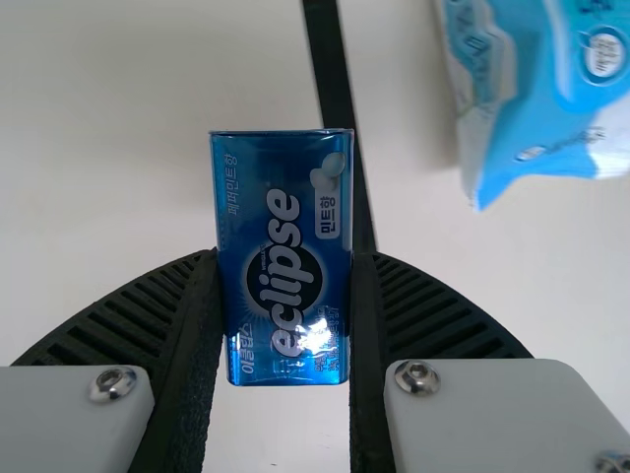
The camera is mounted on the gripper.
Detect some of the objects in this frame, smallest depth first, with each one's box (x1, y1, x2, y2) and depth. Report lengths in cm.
- blue wet wipes package: [211, 129, 353, 385]; 10.2 cm
- blue wet wipes package: [436, 0, 630, 209]; 14.2 cm

